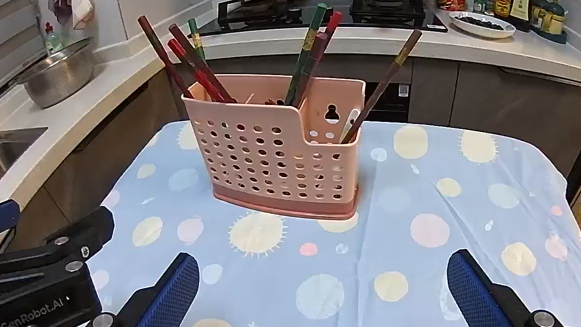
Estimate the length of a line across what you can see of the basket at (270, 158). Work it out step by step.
Real span ~ 15.9 cm
Edges: (267, 212), (275, 75)
Span in pixels = sqrt((275 - 267)**2 + (212 - 75)**2) = 137 px
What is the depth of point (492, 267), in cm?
28.4
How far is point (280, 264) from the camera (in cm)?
30.5
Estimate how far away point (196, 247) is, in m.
0.322
